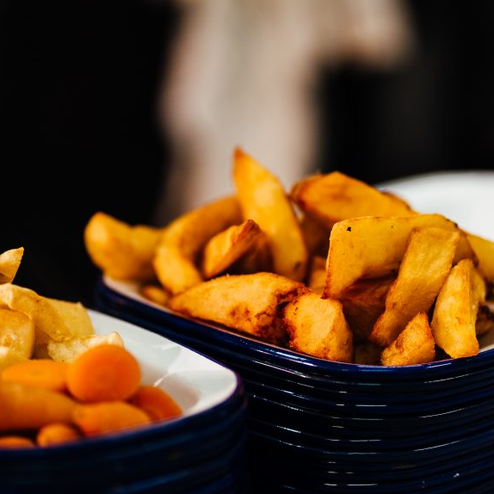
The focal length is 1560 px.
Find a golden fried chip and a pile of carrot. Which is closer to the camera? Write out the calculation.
Golden fried chip: at (241, 302), depth: about 63.7 cm
Pile of carrot: at (35, 398), depth: about 54.8 cm
Comparison: 54.8 < 63.7
Closer: pile of carrot
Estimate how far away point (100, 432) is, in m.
0.546
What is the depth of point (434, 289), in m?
0.629
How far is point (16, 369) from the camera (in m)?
0.568
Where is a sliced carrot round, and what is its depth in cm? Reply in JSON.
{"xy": [108, 416], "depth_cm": 54.8}
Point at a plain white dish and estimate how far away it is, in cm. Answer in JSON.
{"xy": [141, 342], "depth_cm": 63.6}
